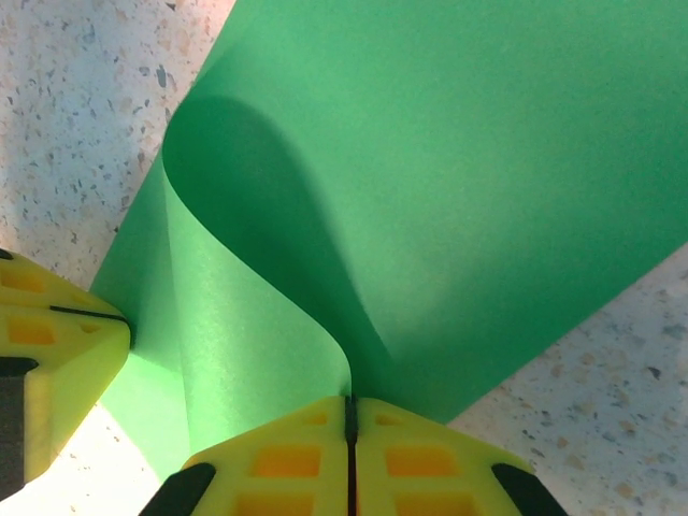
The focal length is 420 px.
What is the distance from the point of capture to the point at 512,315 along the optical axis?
81mm

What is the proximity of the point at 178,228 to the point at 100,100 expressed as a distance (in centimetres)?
4.5

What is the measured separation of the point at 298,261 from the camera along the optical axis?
9.7 cm

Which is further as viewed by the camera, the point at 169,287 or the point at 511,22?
the point at 169,287

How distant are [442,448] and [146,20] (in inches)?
4.57

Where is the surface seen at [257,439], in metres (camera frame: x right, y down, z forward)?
(-0.015, 0.030, 0.070)

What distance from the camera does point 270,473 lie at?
0.070 meters

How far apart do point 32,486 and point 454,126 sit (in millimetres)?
213

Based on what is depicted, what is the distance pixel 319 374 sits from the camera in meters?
0.099

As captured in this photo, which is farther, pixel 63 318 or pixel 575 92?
pixel 63 318

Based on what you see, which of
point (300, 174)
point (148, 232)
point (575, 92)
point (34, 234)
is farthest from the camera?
point (34, 234)

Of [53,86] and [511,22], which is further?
[53,86]

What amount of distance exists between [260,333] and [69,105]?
0.088m

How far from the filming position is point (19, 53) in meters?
0.123

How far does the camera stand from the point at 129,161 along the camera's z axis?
11.4 centimetres

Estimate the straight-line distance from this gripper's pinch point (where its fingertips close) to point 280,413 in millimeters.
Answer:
21

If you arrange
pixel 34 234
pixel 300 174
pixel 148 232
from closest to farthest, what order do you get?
1. pixel 300 174
2. pixel 148 232
3. pixel 34 234

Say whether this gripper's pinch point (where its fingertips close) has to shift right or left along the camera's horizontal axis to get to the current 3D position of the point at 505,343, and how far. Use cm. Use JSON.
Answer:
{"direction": "right", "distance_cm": 3.0}

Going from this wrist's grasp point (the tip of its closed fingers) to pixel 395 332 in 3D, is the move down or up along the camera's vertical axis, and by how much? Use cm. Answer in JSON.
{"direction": "up", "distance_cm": 1.9}

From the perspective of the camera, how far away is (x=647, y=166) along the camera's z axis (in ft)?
0.222

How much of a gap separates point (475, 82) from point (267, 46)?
1.76 inches

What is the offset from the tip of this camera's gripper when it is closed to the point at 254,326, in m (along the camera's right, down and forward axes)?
(-0.023, -0.019, 0.008)

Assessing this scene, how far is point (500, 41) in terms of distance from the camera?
0.238 feet

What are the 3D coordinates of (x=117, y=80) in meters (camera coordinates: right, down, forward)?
(-0.060, -0.048, 0.110)

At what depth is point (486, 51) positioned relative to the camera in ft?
0.242

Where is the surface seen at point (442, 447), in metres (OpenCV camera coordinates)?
(0.016, 0.030, 0.068)

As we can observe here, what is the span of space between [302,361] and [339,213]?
0.036 meters
